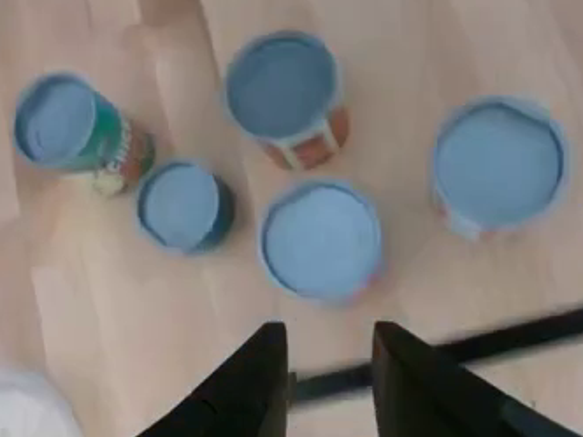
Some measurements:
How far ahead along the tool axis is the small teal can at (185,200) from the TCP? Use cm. 28.7 centimeters in the pointing direction.
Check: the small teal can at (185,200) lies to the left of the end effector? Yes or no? Yes
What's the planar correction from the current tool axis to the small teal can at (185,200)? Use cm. Go 7.3 centimeters to the left and 5.2 centimeters down.
